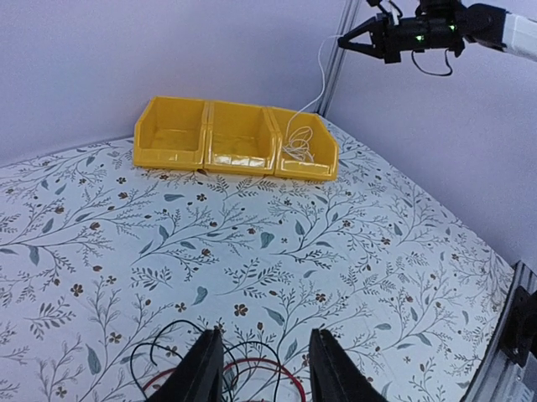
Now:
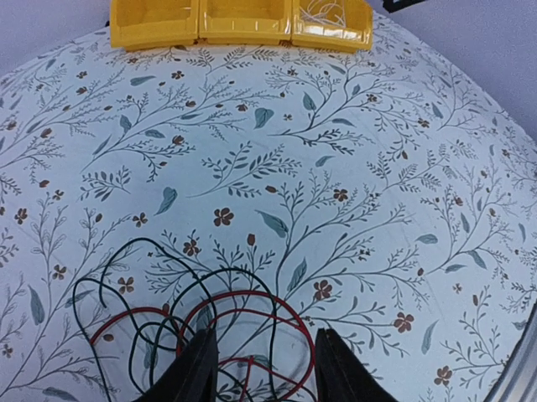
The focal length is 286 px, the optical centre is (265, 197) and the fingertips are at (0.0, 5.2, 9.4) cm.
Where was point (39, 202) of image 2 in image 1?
[93, 282]
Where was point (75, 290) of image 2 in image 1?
[129, 352]
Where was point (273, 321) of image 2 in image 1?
[276, 378]
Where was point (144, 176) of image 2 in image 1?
[182, 276]
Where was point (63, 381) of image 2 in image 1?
out of view
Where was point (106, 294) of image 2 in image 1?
[156, 356]
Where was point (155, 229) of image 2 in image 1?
[192, 315]
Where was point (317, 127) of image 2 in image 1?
[305, 248]
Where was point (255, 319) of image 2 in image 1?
[263, 377]
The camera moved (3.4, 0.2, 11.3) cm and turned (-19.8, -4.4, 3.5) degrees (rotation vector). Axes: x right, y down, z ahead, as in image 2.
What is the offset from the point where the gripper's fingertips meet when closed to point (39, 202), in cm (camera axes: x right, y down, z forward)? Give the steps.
In image 1: (93, 282)
Lens distortion: too large to triangulate
Depth ≈ 21.1 cm
Right of the camera ≈ -21.3 cm
Down from the camera ≈ 0.5 cm
From the fingertips = (right, down, depth) − fingertips = (-21.3, 0.5, 21.1) − (0.0, 5.2, 9.4) = (-21.3, -4.7, 11.7) cm
If I closed now, would that point be between the fingertips? no
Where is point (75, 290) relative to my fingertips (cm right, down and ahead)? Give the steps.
In image 1: (129, 352)
Lens distortion: too large to triangulate
Depth ≈ 16.6 cm
Right of the camera ≈ -13.6 cm
Down from the camera ≈ 6.7 cm
From the fingertips = (right, down, depth) − fingertips = (-13.6, 6.7, 16.6) − (0.0, 5.2, 9.4) = (-13.6, 1.5, 7.2) cm
If I closed now, would that point be between the fingertips? no
